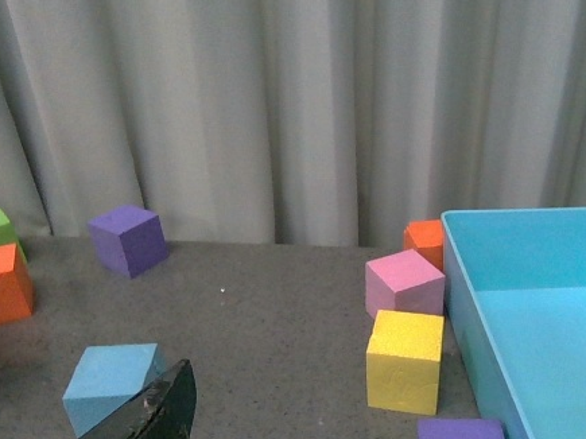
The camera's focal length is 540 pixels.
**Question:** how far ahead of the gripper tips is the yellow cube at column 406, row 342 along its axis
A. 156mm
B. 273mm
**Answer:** B.

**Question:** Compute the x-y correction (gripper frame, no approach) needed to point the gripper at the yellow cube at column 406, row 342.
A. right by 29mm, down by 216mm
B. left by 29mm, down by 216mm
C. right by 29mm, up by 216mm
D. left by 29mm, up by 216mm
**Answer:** A.

